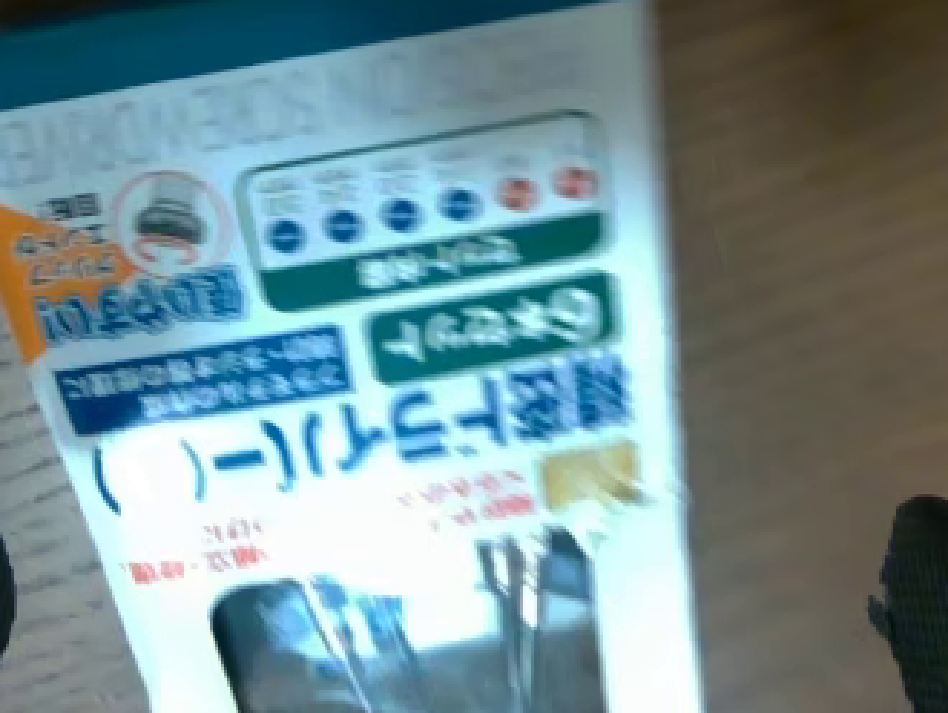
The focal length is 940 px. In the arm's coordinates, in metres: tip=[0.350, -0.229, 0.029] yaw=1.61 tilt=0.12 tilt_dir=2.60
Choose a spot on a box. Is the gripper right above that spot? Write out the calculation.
Box: at (305, 168)
Spot straight below the gripper: (418, 482)
Offset right in the picture ≈ -0.012 m
Offset up in the picture ≈ 0.038 m
Picture right, in the arm's axes = (cos(yaw), sin(yaw)) = (cos(1.61), sin(1.61)) = (-0.039, 0.999)
Picture up, in the arm's axes = (-sin(yaw), cos(yaw)) = (-0.999, -0.039)
Move = offset right * picture right + offset up * picture up = -0.012 * (-0.039, 0.999) + 0.038 * (-0.999, -0.039) = (-0.037, -0.013) m
Target = tip + move = (0.350, -0.229) + (-0.037, -0.013) = (0.313, -0.242) m
Length of the move = sqrt((-0.037)^2 + (-0.013)^2) = 0.039 m
Lined up (within 0.02 m)? 0.039 >= 0.02, so no
